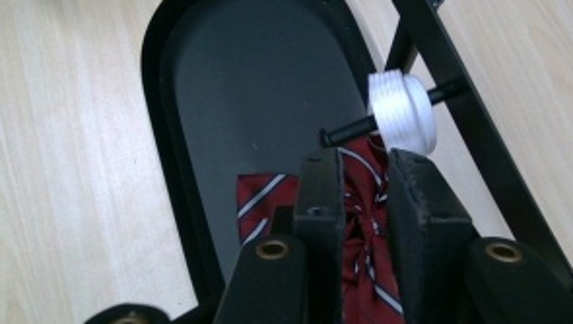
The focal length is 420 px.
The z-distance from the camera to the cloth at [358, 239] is 27 cm.
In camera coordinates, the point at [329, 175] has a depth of 9 cm.
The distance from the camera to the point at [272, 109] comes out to 31 cm.
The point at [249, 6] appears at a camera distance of 33 cm.
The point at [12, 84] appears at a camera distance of 34 cm.
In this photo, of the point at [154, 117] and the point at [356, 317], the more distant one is the point at [154, 117].
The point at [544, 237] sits 10 cm from the camera.
